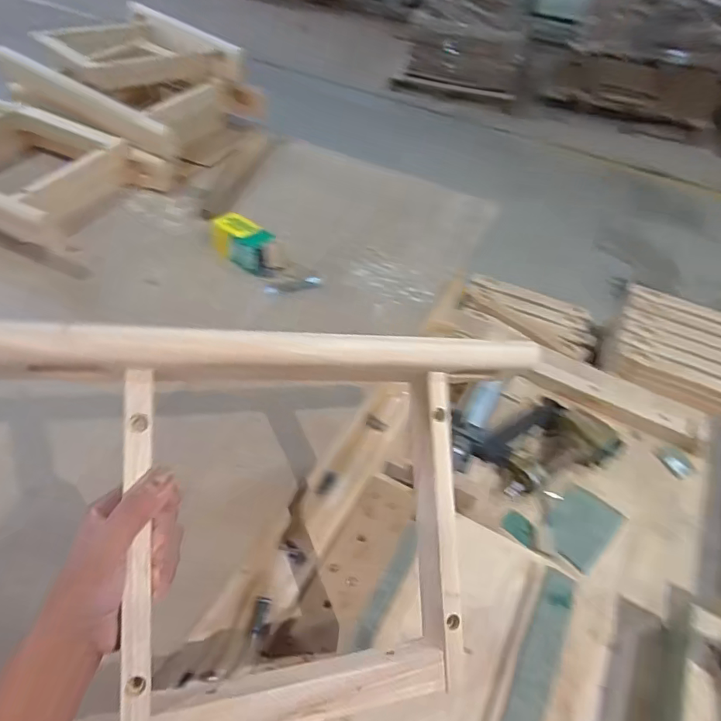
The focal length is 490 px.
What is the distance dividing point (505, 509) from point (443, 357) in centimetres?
44.4

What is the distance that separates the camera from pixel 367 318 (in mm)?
875

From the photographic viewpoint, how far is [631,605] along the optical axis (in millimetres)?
719

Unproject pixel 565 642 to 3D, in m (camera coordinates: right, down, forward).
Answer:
(0.280, 0.385, 0.660)

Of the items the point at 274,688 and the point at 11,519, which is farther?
the point at 11,519

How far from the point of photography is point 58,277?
2.936 feet

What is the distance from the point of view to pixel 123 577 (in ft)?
1.164

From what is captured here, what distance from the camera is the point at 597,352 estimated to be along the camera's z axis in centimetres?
190.5

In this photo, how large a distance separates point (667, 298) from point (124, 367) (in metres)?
2.020

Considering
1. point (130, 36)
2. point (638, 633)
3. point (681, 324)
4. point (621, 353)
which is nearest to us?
point (638, 633)

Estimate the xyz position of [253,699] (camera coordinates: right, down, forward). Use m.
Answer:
(-0.085, 0.272, 0.381)

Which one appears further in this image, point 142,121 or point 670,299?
point 670,299

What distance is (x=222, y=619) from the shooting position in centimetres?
56.4

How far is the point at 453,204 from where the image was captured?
1218 mm

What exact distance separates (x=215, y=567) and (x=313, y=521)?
0.483 ft

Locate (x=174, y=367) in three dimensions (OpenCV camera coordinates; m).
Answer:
(-0.151, 0.006, 0.395)

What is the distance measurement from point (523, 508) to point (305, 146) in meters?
1.123

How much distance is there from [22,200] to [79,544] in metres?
0.749

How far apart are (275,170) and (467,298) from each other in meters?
1.023

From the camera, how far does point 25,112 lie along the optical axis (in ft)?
3.552

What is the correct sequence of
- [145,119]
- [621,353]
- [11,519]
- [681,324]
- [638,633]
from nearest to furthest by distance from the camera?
[11,519], [638,633], [145,119], [621,353], [681,324]

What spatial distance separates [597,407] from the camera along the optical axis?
94.5 cm

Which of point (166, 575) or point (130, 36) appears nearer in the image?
point (166, 575)
